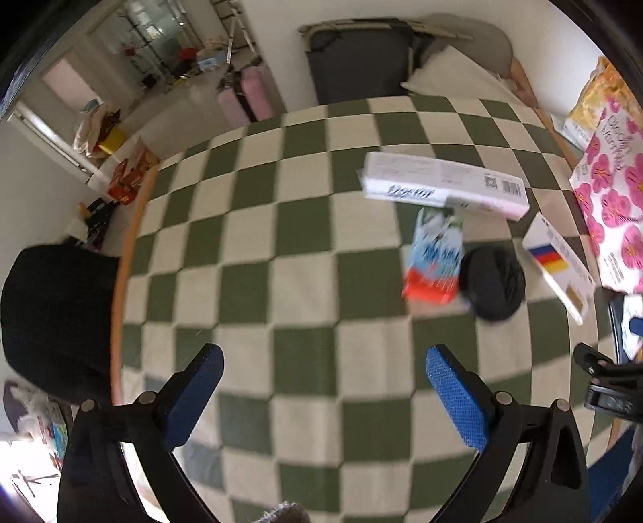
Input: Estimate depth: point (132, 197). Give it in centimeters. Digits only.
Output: 148.9
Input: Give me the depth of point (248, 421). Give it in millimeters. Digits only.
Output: 235
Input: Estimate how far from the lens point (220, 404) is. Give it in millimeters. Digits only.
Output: 246
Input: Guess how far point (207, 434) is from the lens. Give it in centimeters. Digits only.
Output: 23.6
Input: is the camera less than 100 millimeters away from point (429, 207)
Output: No
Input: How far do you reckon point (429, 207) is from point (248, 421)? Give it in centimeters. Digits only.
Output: 32.7
